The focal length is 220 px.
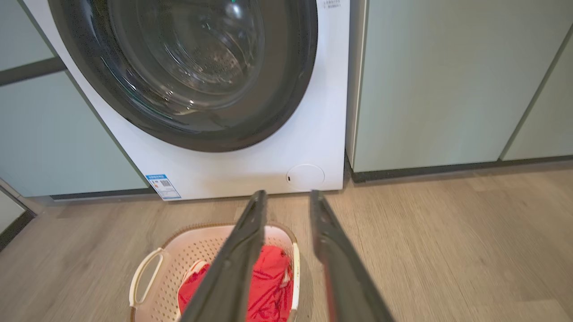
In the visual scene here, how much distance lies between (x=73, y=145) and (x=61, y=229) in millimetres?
389

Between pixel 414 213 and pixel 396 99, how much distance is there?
0.332 metres

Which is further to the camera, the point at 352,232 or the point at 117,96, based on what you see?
the point at 352,232

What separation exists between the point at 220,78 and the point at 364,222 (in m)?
0.532

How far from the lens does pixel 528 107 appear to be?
52.7 centimetres

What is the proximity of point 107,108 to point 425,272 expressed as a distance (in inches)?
33.57

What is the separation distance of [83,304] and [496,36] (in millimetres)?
1151

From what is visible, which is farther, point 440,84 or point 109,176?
point 109,176

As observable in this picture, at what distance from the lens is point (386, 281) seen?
492mm

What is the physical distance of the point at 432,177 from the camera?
2.348ft

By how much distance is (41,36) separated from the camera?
1.414ft

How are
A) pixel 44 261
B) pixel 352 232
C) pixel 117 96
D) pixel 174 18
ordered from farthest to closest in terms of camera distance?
pixel 44 261 → pixel 352 232 → pixel 117 96 → pixel 174 18

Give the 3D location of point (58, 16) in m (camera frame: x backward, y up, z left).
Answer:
(-0.372, 0.260, 0.409)

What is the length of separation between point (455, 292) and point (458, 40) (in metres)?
0.528

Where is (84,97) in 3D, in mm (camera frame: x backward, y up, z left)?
(-523, 153, 487)

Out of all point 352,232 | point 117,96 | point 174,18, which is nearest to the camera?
point 174,18

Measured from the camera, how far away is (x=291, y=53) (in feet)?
1.329

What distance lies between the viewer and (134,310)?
0.373 meters

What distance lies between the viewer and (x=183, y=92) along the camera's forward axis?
0.518 meters

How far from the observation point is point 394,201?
0.662m

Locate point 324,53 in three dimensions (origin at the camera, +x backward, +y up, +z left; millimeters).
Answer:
(-440, 212, -80)

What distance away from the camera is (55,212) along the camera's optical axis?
85.4cm

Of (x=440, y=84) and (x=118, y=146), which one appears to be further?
(x=118, y=146)
